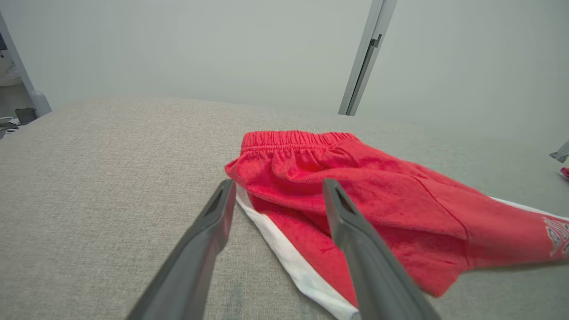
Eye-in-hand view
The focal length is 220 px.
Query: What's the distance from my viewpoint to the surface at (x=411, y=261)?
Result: 171 mm, roughly.
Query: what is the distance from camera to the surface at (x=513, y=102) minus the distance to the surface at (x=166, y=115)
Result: The surface at (x=513, y=102) is 401 mm farther back.
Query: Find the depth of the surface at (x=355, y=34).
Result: It's about 602 mm away.
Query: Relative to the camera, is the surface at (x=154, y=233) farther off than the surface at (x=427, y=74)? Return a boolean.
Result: False
